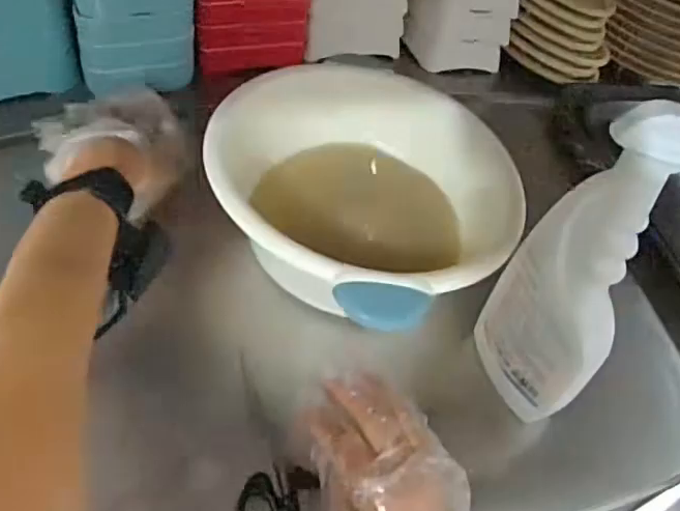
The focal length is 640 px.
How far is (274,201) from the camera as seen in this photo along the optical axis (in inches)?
21.51

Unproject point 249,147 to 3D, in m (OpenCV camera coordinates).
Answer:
(-0.077, -0.095, 0.556)

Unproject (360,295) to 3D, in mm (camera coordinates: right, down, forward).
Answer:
(14, 25, 414)

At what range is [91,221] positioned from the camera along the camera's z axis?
34.0 cm

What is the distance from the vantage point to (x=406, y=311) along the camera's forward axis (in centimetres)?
41.5

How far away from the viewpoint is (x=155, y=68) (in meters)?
0.654

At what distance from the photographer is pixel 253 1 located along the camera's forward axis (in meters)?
0.646

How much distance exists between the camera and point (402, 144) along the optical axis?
22.73 inches

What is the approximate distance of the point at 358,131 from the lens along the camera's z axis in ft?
1.894

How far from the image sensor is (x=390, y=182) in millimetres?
564

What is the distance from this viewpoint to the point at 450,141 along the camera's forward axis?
1.937ft

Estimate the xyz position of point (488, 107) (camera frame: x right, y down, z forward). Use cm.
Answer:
(20.3, -19.4, 81.1)
